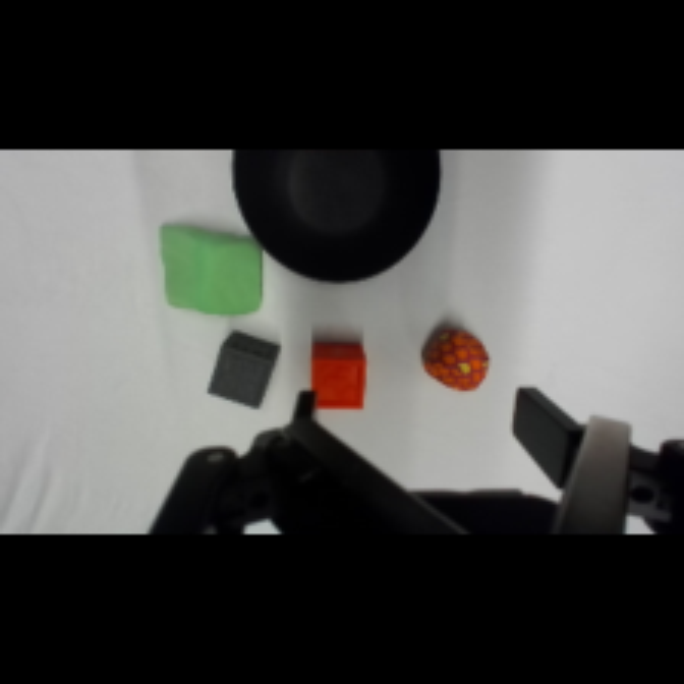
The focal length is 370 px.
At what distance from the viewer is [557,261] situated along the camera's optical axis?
0.401m

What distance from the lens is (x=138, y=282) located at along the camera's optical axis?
0.391 meters

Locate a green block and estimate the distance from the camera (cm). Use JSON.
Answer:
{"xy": [212, 267], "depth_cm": 34.7}

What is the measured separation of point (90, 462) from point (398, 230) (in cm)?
45.6

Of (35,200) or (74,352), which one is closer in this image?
(35,200)

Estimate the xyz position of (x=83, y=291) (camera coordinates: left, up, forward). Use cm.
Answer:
(27.5, 5.9, 39.1)

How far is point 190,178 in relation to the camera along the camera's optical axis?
0.363 metres

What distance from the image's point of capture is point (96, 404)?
431 mm

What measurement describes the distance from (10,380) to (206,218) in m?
0.294

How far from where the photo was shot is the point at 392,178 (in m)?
0.364

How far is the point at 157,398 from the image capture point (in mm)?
432

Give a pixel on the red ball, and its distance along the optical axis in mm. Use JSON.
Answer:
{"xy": [456, 355], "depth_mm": 369}

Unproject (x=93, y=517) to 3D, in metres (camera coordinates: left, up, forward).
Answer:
(0.325, -0.222, 0.479)

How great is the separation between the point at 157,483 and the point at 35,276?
27.5 centimetres

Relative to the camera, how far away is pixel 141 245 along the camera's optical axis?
380 millimetres

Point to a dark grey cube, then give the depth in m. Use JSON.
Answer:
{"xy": [245, 367], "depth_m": 0.374}

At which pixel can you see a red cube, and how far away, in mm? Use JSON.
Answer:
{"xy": [340, 374], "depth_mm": 380}

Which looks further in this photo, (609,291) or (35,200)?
(609,291)

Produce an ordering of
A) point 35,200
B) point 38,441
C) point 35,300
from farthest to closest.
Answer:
1. point 38,441
2. point 35,300
3. point 35,200

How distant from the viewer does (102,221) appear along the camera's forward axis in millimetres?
371

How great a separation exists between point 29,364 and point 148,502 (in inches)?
8.49
